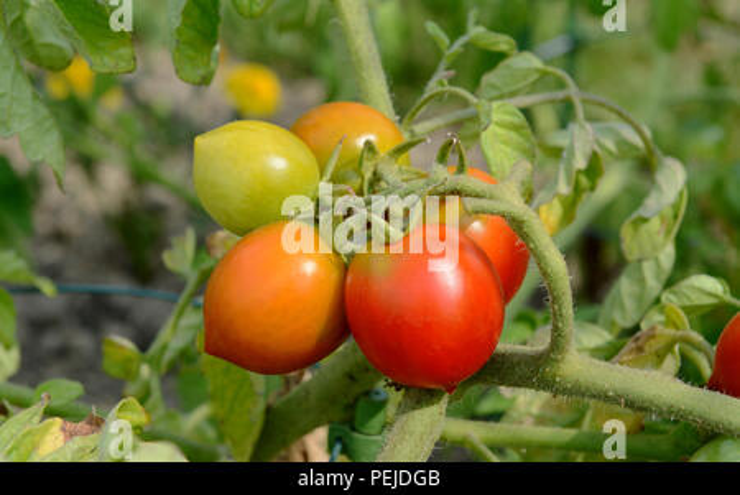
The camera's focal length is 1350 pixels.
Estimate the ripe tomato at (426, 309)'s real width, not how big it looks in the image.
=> 0.049 meters
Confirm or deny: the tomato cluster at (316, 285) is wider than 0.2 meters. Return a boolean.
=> false
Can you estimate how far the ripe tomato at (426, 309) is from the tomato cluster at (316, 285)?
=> 0.035 meters
